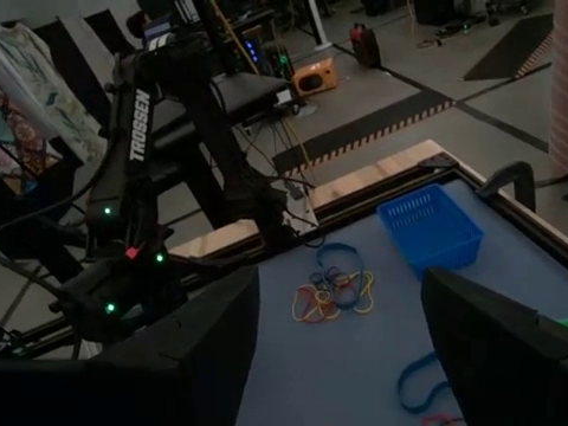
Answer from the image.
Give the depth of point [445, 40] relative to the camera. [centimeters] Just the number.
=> 403
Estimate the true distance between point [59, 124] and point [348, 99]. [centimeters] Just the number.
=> 277
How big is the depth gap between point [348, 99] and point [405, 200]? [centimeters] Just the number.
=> 303
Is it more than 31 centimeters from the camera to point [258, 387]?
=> yes
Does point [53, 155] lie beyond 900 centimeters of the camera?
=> no
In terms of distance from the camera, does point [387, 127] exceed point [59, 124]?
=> no
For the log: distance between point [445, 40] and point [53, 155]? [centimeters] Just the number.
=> 412
